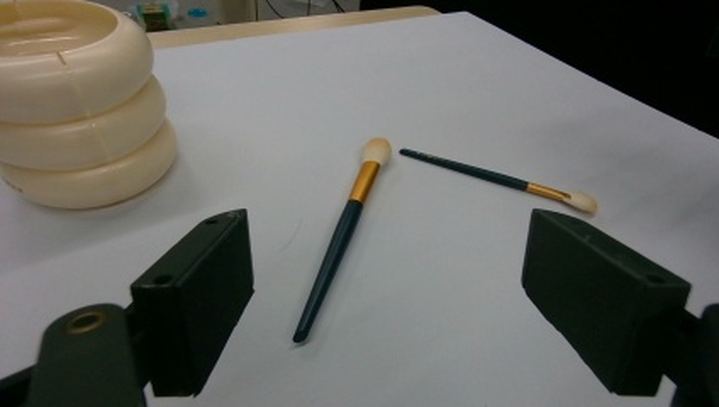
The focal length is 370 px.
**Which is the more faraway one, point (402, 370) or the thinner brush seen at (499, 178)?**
The farther one is the thinner brush seen at (499, 178).

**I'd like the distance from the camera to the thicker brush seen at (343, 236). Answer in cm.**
Looks like 24.2 cm.

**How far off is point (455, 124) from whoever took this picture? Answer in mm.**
Roughly 373 mm.

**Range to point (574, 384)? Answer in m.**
Roughly 0.202 m from the viewpoint.

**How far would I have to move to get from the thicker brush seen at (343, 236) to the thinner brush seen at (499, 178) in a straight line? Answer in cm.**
About 15.3 cm apart.

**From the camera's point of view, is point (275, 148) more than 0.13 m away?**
yes

